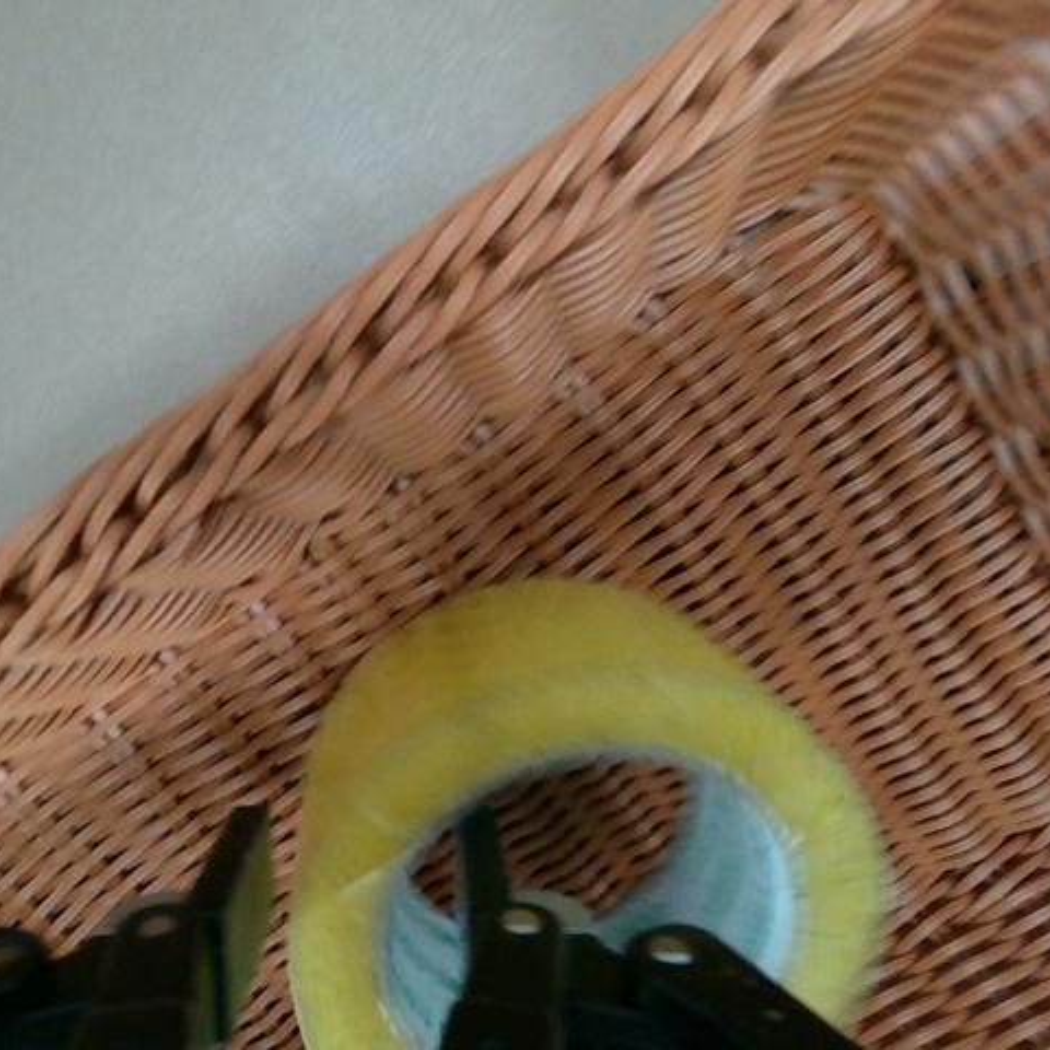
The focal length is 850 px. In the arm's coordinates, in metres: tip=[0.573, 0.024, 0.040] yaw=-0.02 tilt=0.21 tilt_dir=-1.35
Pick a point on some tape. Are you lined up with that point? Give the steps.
Tape: pixel (585, 747)
Where the gripper would land: (360, 855)
Offset right in the picture ≈ 0.038 m
Offset up in the picture ≈ 0.032 m
Picture right, in the arm's axes = (cos(yaw), sin(yaw)) = (cos(-0.02), sin(-0.02)) = (1.000, -0.020)
Picture up, in the arm's axes = (-sin(yaw), cos(yaw)) = (0.020, 1.000)
Move = offset right · picture right + offset up · picture up = 0.038 · (1.000, -0.020) + 0.032 · (0.020, 1.000) = (0.039, 0.031) m
Target = tip + move = (0.573, 0.024) + (0.039, 0.031) = (0.612, 0.055) m
Distance to move = √(0.039² + 0.031²) = 0.050 m
Lined up (within 0.02 m)? 0.050 ≥ 0.02, so no
